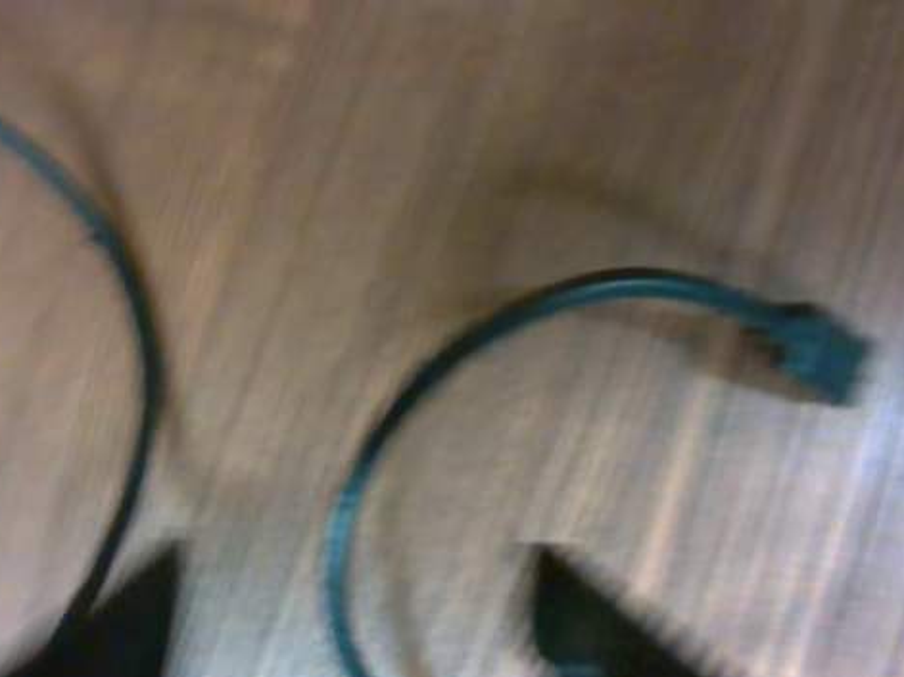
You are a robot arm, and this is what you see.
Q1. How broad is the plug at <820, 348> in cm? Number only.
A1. 2.0

